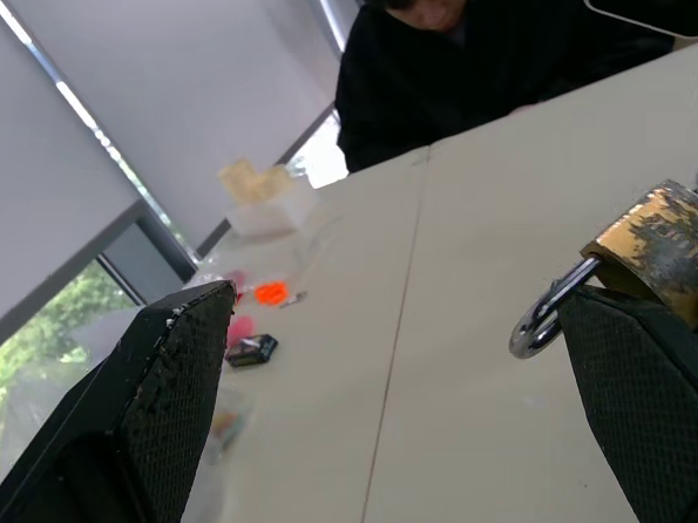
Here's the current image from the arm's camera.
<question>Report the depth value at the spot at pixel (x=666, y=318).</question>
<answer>7.2cm.</answer>
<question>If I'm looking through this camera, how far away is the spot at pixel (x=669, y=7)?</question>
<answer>14.9cm.</answer>
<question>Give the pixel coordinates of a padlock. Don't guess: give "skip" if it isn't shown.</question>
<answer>(x=668, y=253)</answer>
